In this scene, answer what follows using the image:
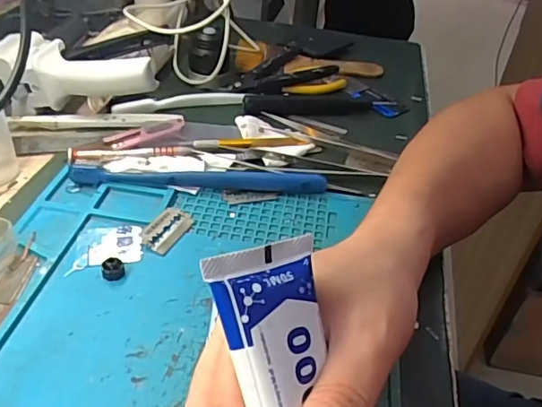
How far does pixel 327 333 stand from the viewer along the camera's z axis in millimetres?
201

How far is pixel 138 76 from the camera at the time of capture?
0.40 m

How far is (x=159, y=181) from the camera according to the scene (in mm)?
377

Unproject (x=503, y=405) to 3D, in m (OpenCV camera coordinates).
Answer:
(0.232, 0.202, 0.516)

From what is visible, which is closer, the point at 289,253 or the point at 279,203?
the point at 289,253

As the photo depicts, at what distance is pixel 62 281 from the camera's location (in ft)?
1.02

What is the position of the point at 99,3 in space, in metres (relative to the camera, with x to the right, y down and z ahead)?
(-0.202, -0.237, 0.616)

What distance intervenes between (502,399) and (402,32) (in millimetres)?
1487

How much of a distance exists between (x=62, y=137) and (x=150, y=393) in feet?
0.87

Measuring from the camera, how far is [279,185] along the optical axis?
38.5 centimetres

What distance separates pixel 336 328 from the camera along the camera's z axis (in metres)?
0.20

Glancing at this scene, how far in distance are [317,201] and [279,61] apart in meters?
0.22

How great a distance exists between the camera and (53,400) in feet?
0.82

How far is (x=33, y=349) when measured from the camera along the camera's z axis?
272 millimetres

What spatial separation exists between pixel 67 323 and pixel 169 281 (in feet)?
0.20

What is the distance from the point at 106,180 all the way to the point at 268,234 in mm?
124

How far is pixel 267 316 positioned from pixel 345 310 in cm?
3.9

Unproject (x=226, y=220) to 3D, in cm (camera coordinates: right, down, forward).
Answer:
(-3.1, 1.2, 36.4)

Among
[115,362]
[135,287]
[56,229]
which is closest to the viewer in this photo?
[115,362]

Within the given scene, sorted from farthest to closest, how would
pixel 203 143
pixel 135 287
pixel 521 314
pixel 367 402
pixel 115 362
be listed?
pixel 521 314 → pixel 203 143 → pixel 135 287 → pixel 115 362 → pixel 367 402

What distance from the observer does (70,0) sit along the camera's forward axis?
23.71 inches

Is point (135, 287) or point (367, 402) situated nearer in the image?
point (367, 402)

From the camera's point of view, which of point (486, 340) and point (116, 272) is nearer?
point (116, 272)
